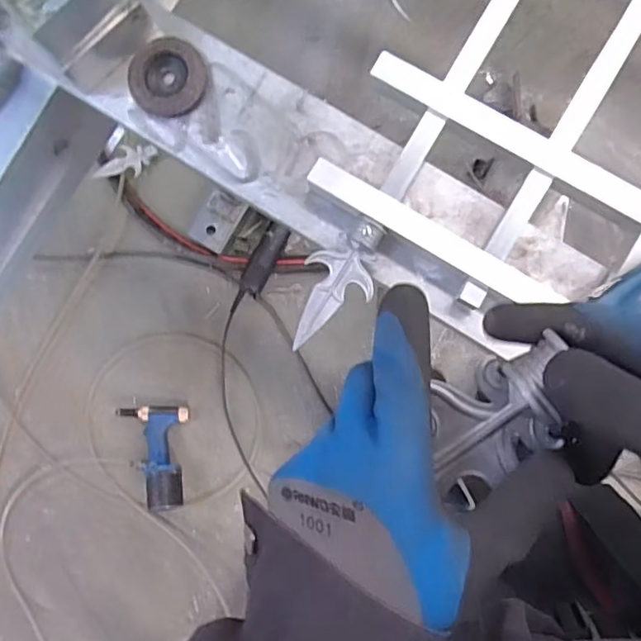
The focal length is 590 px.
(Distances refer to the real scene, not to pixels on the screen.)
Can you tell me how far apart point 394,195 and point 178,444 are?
0.927 m

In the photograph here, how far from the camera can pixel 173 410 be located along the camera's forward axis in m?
1.344

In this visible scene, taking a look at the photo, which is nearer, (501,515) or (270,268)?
(501,515)

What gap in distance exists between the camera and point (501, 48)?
4.403 feet

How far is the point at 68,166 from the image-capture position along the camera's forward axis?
0.897m

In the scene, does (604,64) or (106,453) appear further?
(106,453)

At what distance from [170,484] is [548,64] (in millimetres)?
1247

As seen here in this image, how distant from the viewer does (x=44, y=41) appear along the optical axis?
65.0 centimetres

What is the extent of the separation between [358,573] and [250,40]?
1358mm

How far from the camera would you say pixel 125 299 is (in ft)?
4.632

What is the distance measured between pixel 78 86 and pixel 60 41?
6.1 cm

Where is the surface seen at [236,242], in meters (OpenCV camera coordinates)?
(-0.195, -0.182, 1.377)

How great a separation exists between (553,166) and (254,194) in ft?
1.116

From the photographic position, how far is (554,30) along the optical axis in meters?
1.306

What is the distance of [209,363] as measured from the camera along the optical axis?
137.6cm

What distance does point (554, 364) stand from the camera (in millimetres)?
246

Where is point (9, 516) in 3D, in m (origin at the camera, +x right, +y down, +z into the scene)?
(-0.722, 0.456, 1.373)

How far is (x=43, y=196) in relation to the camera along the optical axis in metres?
0.885

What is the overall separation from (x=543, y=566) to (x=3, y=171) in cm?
79.0

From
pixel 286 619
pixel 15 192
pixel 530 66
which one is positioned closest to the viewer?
pixel 286 619

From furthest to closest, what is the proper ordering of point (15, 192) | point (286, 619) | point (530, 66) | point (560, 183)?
point (530, 66), point (15, 192), point (560, 183), point (286, 619)

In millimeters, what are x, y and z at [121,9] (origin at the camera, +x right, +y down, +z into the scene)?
(-226, -354, 672)

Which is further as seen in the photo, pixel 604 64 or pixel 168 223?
pixel 168 223
